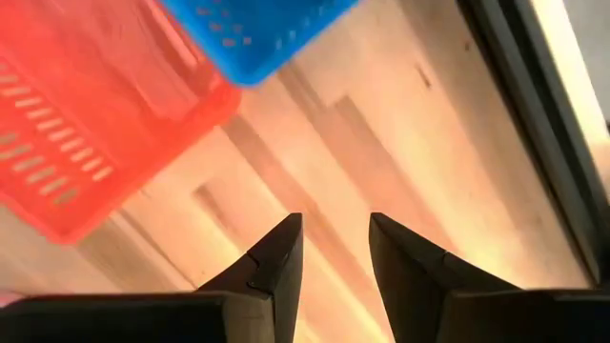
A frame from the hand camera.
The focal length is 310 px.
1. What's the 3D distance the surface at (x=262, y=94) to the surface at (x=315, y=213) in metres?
0.080
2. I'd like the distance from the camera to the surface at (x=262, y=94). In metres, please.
0.171
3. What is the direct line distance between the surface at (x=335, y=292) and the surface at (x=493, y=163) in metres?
0.133
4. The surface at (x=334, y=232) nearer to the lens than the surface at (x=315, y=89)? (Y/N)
N
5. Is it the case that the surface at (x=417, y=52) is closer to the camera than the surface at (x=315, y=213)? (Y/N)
Y
